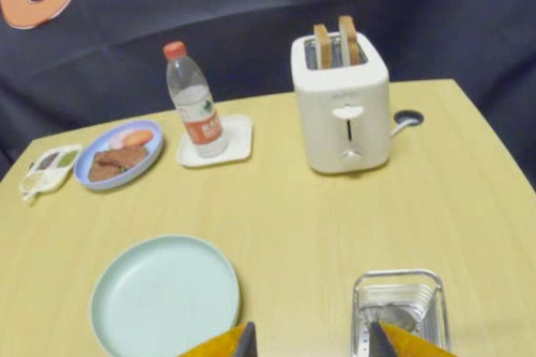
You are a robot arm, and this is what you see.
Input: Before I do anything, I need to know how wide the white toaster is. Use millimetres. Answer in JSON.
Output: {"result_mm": 118}
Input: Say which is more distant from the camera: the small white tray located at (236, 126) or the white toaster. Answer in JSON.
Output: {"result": "small white tray"}
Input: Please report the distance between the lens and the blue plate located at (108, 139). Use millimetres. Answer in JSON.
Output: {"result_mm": 642}
